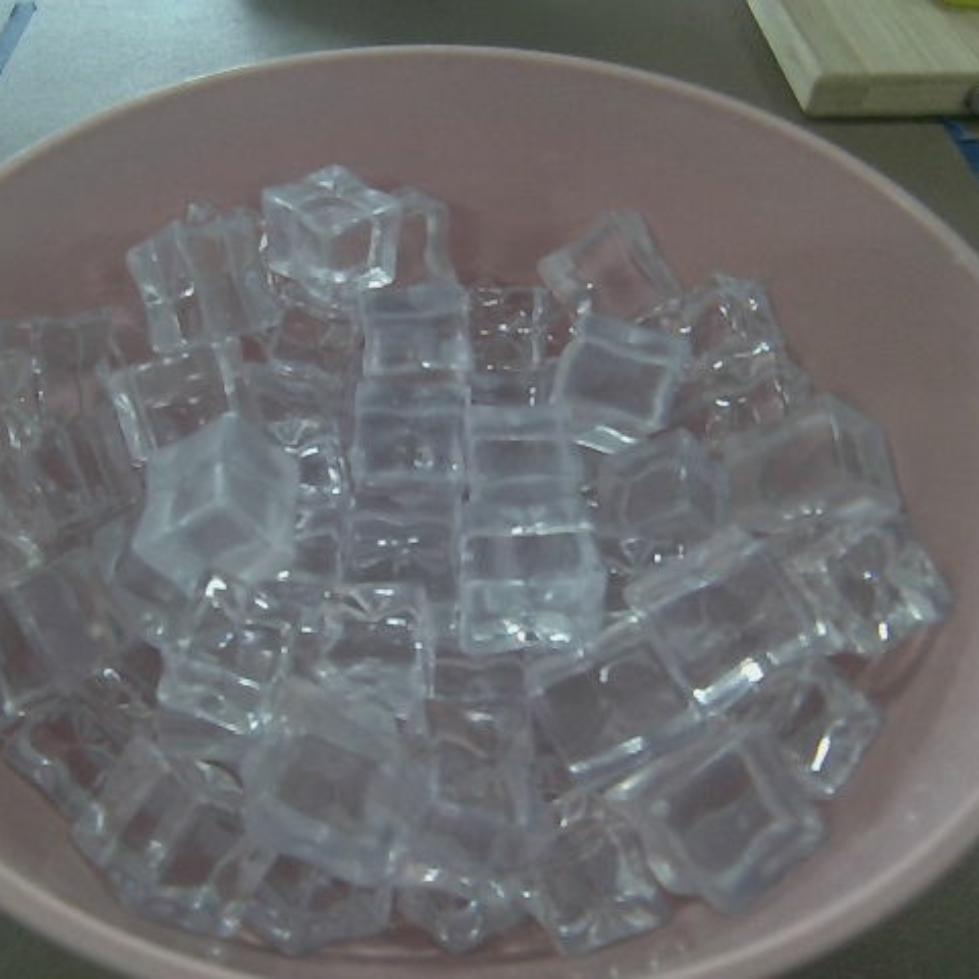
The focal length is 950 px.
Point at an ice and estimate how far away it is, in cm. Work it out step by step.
Position in the image: (725, 820)
Opposite edges: (649, 866), (794, 778)
Size in pixels = √((794 − 649)² + (866 − 778)²) = 170 px
Actual size ≈ 2.6 cm
Distance = focal length × actual size ÷ size in pixels = 950 × 2.6 ÷ 170 = 14.5 cm
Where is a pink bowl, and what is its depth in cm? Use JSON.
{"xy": [533, 141], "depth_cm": 22.6}
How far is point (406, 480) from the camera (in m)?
0.186
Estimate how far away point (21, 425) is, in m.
0.180
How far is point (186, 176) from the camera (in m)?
0.217
